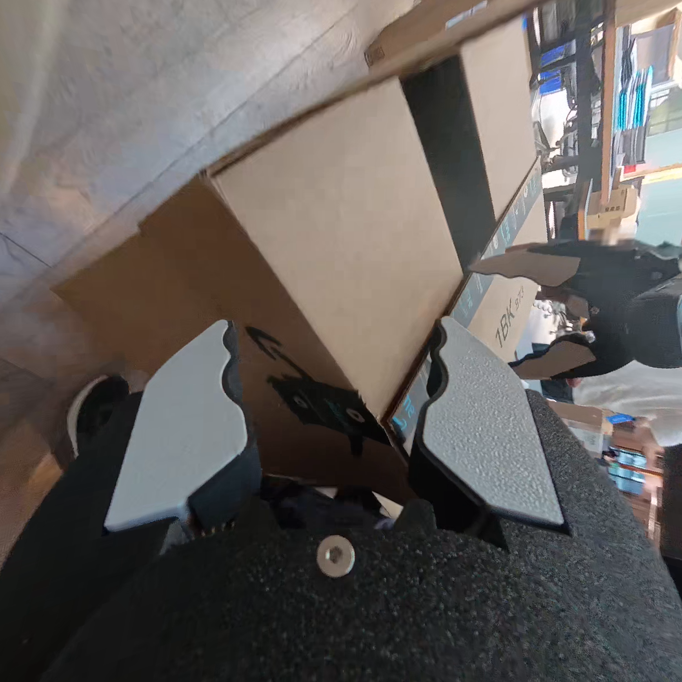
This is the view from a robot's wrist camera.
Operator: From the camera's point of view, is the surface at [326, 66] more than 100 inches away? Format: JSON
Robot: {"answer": false}
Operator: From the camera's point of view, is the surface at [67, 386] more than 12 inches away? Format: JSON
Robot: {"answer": true}
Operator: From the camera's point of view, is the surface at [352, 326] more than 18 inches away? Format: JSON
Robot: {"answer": false}
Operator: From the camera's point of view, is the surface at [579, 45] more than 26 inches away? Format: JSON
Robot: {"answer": true}
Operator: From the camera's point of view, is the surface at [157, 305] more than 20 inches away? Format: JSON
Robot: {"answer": false}
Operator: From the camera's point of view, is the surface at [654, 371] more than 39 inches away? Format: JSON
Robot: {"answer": true}
